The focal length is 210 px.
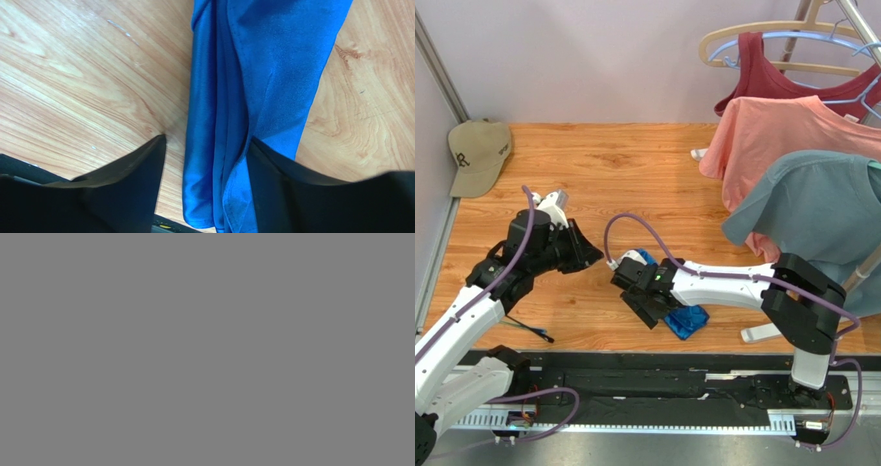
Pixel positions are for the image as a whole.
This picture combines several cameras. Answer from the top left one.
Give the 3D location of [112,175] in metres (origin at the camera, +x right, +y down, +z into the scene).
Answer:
(-0.035, 0.022, 0.078)

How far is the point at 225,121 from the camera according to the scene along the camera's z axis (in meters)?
0.133

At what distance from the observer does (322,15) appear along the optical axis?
0.380 ft

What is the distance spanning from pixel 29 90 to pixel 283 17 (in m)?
0.150

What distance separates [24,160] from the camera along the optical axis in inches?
5.68

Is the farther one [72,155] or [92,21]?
[72,155]

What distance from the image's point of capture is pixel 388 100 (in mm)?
165

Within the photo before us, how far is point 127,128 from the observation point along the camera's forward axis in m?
0.144

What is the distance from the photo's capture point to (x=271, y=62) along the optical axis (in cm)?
12.2

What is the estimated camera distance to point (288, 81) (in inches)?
5.13

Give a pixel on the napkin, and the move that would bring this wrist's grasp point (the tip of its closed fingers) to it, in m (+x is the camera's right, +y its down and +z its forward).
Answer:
(263,63), offset (0.034, -0.047, -0.029)

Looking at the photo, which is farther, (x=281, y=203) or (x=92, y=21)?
(x=92, y=21)

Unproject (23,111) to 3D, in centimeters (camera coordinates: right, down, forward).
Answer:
(-11.1, -0.3, 12.6)

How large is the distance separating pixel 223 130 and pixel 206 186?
5.4 centimetres

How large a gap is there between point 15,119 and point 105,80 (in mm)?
63

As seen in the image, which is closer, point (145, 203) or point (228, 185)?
point (145, 203)

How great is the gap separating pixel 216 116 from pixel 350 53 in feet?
0.327

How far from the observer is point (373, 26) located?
0.132m
